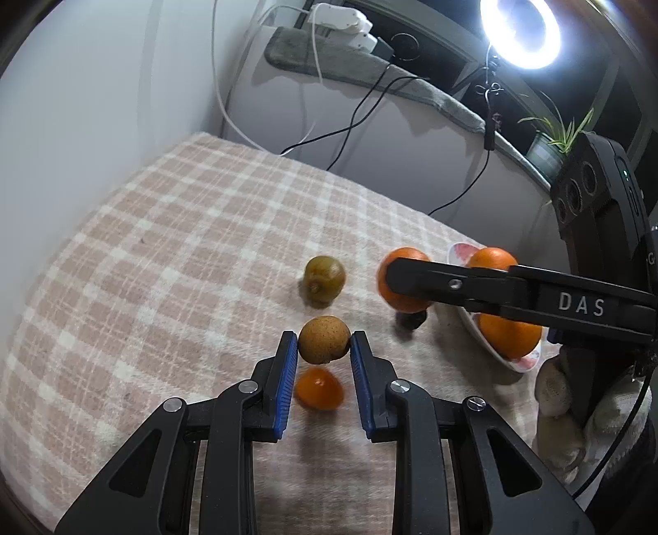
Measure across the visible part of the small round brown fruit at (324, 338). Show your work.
Physical size ~ 2.4 cm
Endpoints: (324, 316), (324, 363)
Apparent size = 363 - 316 = 47 px
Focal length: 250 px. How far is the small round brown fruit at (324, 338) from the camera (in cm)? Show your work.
Distance = focal length * physical size / apparent size = 250 * 2.4 / 47 = 12.8 cm
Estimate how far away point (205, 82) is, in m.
0.267
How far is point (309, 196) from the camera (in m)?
0.279
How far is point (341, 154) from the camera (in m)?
0.461
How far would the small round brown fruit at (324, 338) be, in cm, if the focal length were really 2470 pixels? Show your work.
Distance = focal length * physical size / apparent size = 2470 * 2.4 / 47 = 126.1 cm
